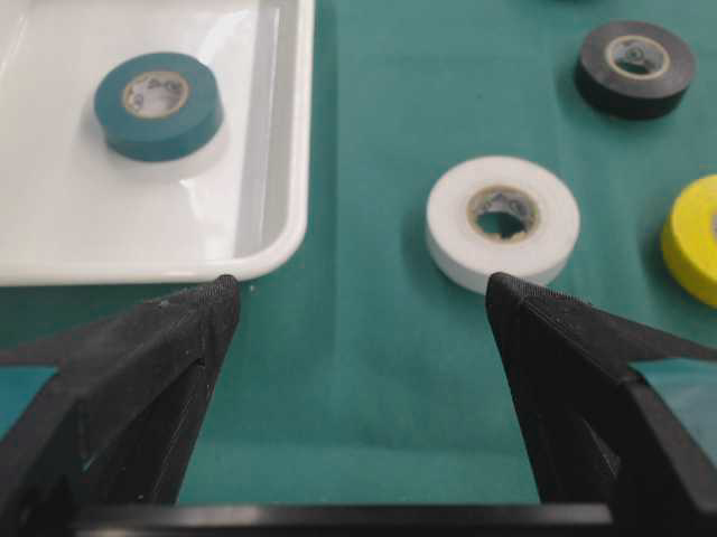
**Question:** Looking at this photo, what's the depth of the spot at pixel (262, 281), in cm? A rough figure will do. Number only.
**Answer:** 36

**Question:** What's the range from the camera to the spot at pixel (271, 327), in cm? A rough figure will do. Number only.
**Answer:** 35

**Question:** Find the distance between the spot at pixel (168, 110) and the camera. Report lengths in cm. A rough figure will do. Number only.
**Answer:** 41

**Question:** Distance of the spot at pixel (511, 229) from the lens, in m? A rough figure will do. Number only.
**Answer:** 0.37

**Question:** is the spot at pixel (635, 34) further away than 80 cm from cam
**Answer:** Nope

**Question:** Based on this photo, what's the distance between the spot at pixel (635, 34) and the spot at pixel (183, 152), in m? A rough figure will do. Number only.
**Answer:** 0.28

